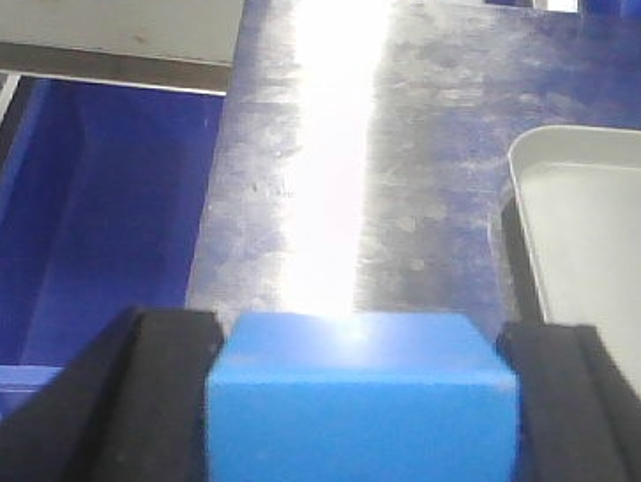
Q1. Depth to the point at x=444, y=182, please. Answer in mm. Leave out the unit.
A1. 411

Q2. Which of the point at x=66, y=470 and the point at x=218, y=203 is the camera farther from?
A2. point at x=218, y=203

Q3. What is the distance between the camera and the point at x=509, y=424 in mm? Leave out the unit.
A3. 95

